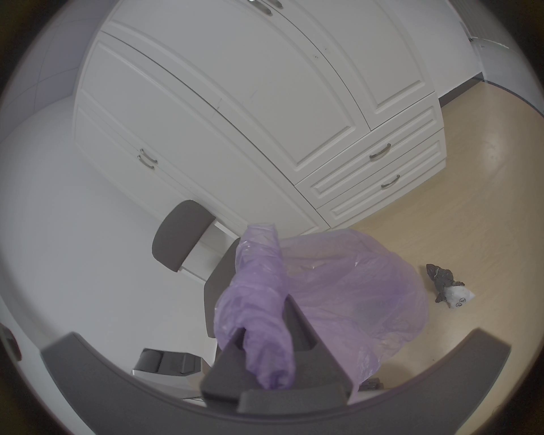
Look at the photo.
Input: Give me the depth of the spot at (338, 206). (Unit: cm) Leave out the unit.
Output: 71.4
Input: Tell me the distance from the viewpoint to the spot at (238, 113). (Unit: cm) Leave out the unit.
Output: 45.0
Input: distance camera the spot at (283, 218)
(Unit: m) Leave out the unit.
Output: 0.789
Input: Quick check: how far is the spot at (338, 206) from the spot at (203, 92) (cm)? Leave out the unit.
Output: 76.7
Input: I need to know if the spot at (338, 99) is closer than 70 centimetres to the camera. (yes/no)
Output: Yes
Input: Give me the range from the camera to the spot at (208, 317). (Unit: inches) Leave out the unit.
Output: 20.7
